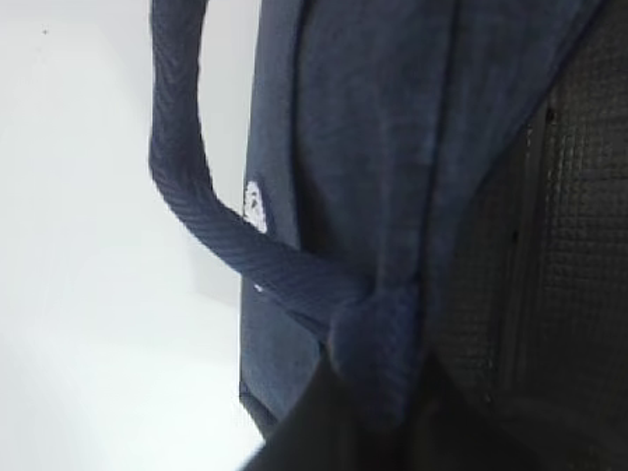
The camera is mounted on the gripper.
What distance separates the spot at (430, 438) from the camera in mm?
85 mm.

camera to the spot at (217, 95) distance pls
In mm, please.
333 mm.

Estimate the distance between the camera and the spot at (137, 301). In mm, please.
344 mm.

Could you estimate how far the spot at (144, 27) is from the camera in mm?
336 mm.

